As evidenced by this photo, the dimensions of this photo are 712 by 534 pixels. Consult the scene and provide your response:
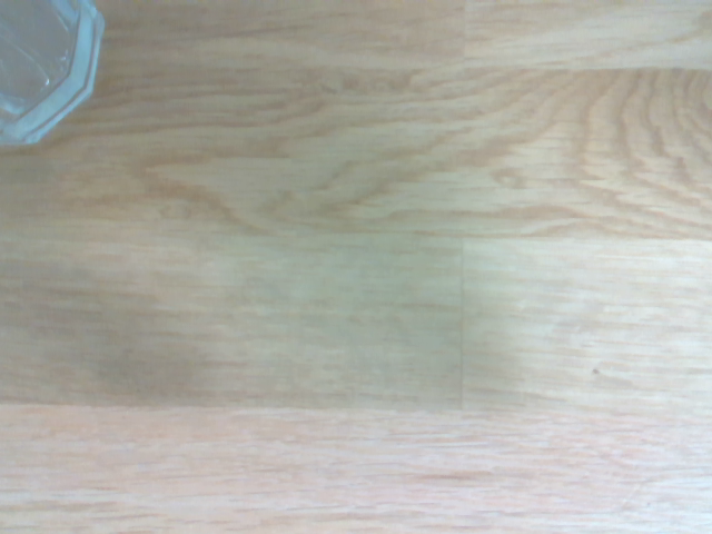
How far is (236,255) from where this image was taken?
0.200 m

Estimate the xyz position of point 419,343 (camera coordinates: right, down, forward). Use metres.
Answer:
(0.018, 0.024, 0.197)

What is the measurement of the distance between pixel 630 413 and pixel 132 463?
0.472ft

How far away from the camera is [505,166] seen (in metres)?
0.200

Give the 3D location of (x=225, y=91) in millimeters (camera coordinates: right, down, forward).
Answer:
(-39, -51, 202)

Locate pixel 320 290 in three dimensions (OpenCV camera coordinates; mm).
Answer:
(-11, 9, 199)

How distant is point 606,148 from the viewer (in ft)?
0.653

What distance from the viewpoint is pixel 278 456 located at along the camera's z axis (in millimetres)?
196

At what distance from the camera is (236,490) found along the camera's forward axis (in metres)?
0.196

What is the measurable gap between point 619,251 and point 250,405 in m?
0.116

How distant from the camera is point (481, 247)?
19.8 cm

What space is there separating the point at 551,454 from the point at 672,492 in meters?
0.036

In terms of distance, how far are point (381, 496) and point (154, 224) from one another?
0.104 m

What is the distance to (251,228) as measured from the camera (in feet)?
0.656

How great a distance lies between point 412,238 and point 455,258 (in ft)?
0.046

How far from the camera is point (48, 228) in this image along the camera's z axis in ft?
0.660

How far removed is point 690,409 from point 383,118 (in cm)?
12.2

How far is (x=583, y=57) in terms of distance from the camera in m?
0.201
